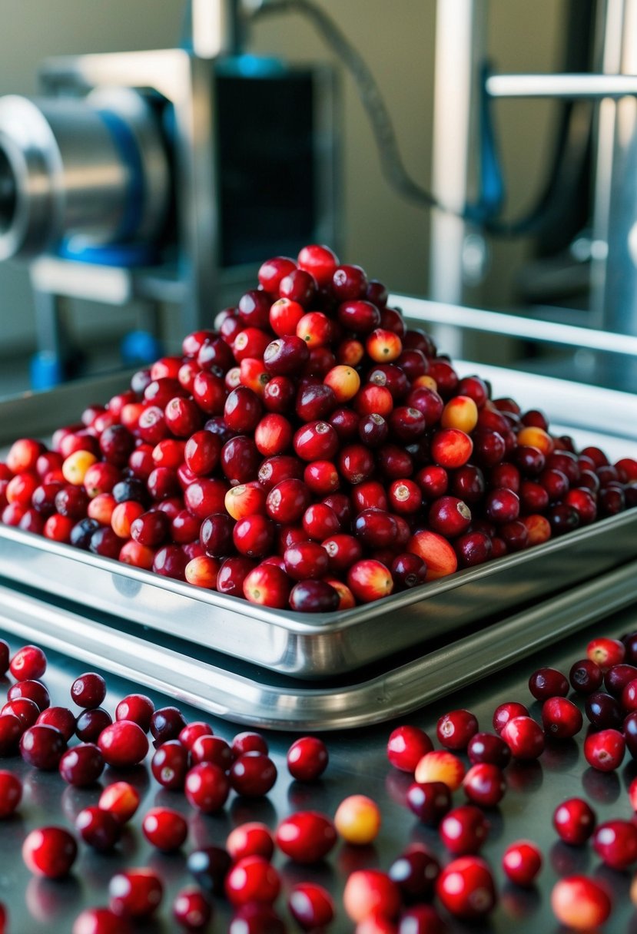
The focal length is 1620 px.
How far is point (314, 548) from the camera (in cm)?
53.6
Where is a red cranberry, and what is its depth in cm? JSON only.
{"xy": [466, 887], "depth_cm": 42.0}
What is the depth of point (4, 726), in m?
0.504
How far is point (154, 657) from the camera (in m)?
0.546
